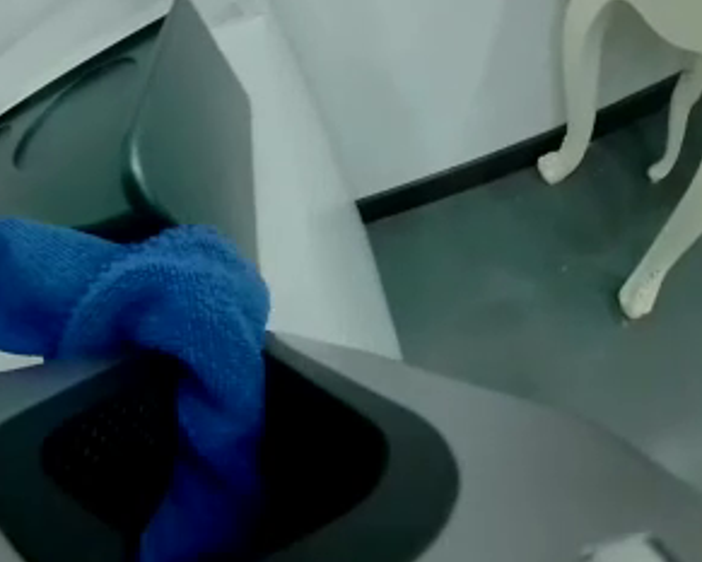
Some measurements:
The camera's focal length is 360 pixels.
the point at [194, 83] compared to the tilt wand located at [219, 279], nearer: Not in view.
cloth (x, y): [150, 297]
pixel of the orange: Not visible.
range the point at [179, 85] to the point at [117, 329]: 0.089 m.
